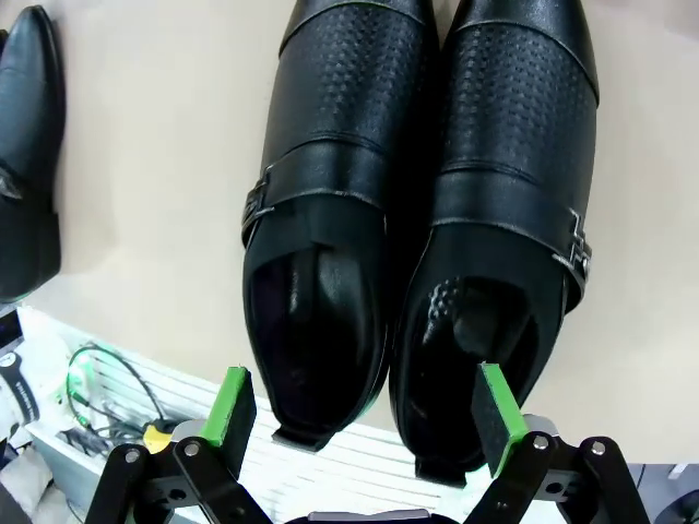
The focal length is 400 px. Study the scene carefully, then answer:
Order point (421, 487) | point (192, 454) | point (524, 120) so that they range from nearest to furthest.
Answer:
1. point (192, 454)
2. point (524, 120)
3. point (421, 487)

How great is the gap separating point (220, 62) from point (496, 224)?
19.9cm

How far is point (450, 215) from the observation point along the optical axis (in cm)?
13.4

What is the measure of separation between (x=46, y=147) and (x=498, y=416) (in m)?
0.372

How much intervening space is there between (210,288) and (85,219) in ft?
0.466

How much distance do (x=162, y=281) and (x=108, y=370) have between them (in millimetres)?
399

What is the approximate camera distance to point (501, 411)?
0.112 meters

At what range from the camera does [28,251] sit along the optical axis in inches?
10.50

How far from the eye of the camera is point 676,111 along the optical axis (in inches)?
6.29

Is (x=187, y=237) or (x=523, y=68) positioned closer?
(x=523, y=68)

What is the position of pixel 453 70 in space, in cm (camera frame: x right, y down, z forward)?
(4.4, -8.5, 15.1)

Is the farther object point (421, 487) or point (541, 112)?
point (421, 487)

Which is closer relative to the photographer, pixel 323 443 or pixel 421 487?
pixel 323 443

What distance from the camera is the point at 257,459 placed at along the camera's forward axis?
529 millimetres

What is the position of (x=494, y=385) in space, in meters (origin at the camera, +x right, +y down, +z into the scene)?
(0.048, 0.039, 0.124)

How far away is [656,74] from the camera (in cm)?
15.7

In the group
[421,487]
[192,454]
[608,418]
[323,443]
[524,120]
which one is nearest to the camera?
[192,454]

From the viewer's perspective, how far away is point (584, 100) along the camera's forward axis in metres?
0.146

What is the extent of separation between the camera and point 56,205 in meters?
0.297

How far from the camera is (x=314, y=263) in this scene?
0.494ft

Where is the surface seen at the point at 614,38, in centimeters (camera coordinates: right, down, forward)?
(14.7, -12.9, 15.8)

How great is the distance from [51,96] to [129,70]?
0.294ft

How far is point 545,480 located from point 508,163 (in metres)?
0.108
